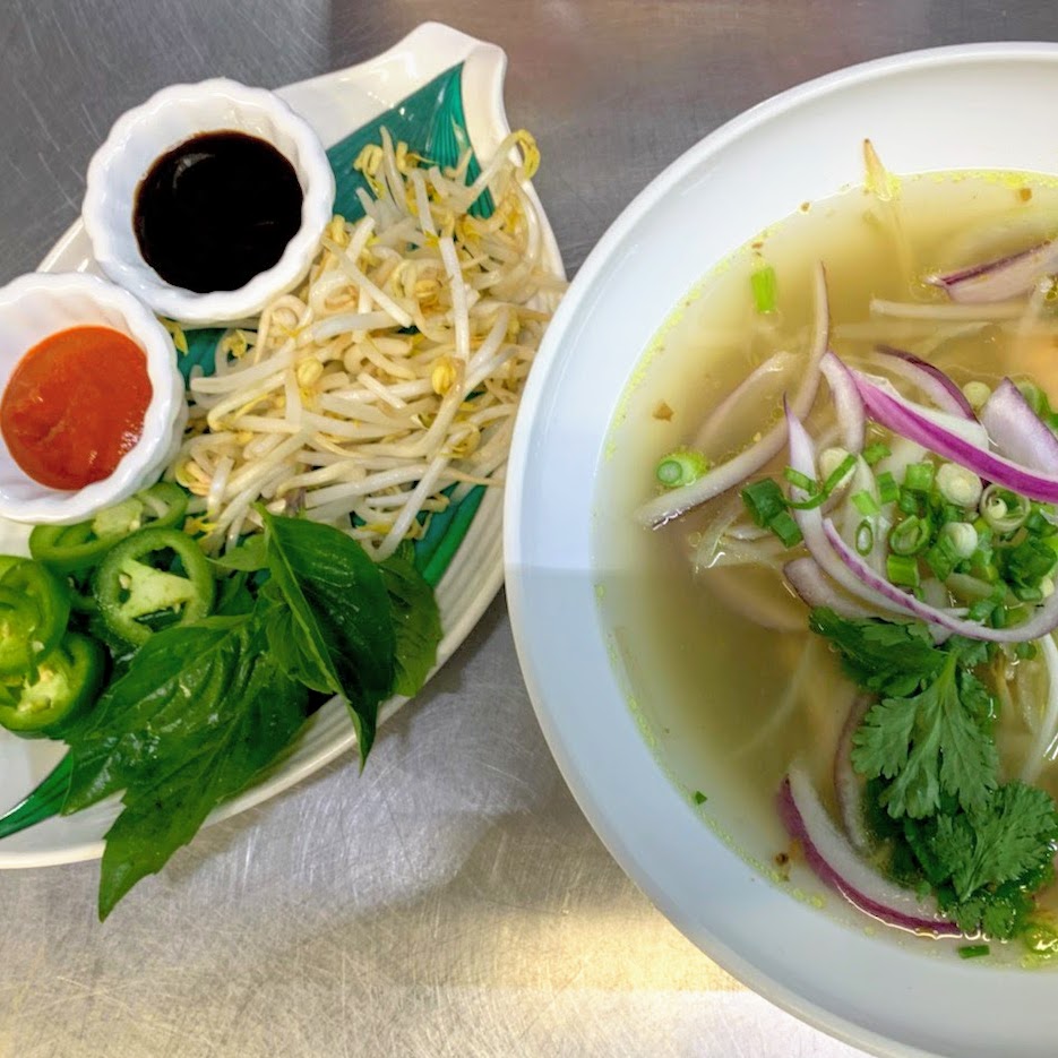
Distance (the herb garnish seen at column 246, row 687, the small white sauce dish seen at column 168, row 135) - 15.8 cm
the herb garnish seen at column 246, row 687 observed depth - 34.4 cm
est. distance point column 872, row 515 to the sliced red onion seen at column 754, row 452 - 3.4 cm
